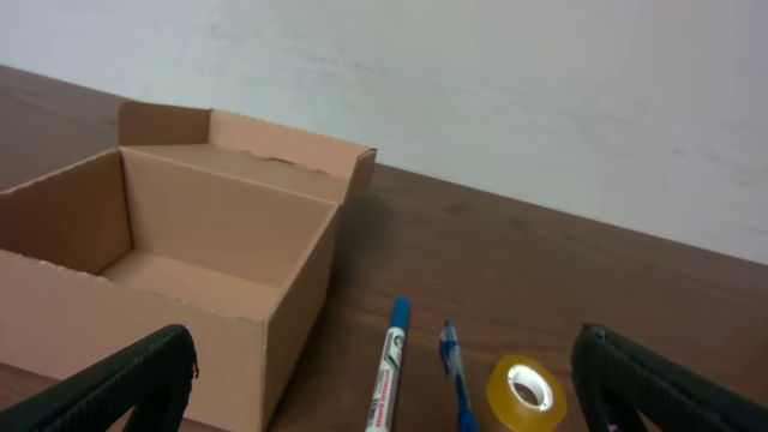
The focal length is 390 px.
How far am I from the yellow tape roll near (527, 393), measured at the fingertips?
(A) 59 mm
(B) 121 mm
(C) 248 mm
C
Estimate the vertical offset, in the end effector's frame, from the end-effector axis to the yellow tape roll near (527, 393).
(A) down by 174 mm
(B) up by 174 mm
A
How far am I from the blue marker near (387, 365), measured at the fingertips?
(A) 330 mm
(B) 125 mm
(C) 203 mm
C
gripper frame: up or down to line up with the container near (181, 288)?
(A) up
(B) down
B
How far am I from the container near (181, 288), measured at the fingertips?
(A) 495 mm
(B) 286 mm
B
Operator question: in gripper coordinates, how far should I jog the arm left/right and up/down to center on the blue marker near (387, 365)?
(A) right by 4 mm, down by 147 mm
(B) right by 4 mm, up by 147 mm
A
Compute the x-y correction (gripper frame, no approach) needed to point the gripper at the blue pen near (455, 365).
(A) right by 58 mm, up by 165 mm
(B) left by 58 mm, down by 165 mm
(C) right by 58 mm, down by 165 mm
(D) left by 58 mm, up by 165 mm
C
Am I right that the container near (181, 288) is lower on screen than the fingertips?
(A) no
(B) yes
A
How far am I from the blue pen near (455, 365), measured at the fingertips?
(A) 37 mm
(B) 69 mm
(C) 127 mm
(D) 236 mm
D
